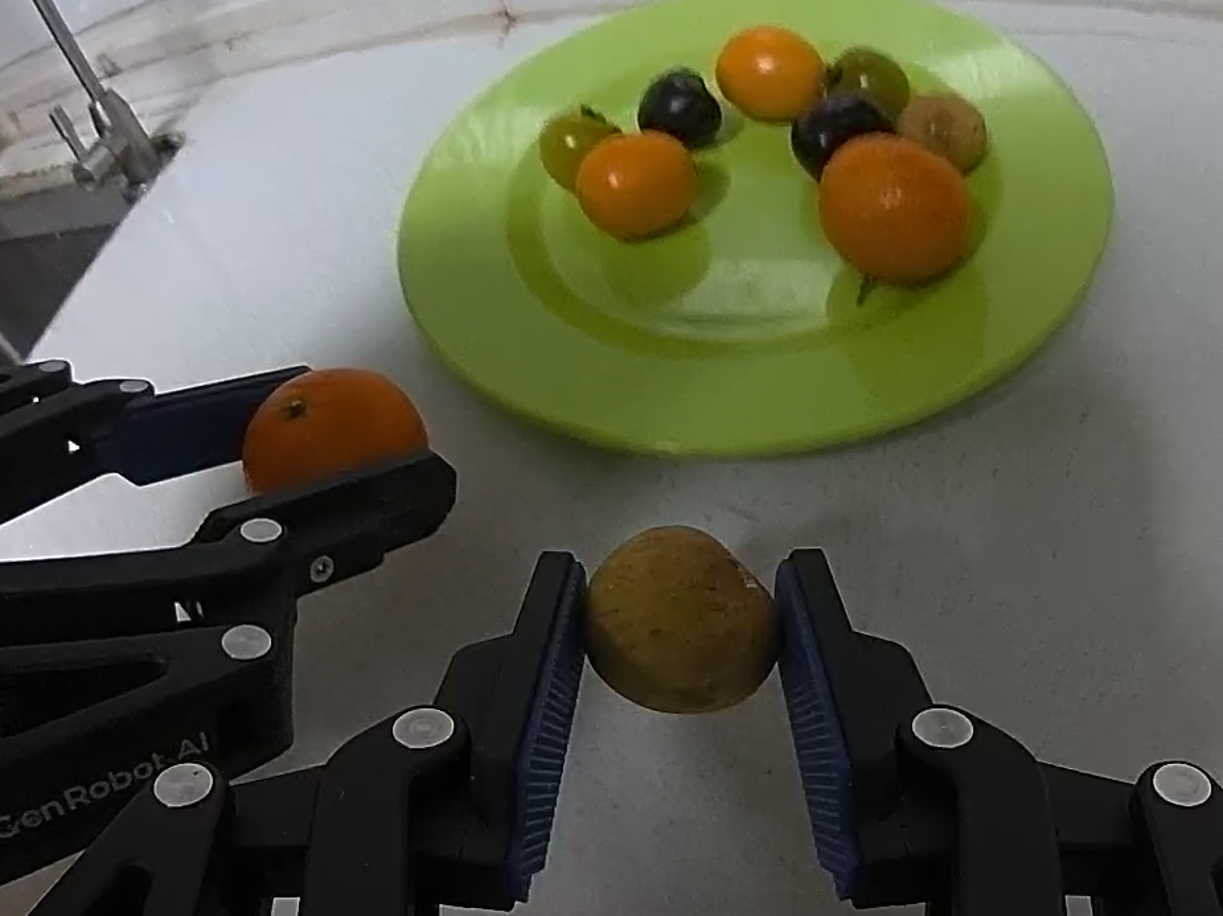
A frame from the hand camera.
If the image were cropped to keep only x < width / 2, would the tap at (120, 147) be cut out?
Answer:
No
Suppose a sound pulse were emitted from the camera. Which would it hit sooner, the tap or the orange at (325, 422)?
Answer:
The orange
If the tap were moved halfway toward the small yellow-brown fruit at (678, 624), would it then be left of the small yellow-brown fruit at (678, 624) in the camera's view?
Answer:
Yes
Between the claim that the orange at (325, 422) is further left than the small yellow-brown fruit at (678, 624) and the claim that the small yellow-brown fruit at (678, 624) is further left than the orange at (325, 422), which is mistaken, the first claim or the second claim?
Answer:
The second claim
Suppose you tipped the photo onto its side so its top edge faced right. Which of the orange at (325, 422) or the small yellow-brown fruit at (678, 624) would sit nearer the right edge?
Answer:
The orange
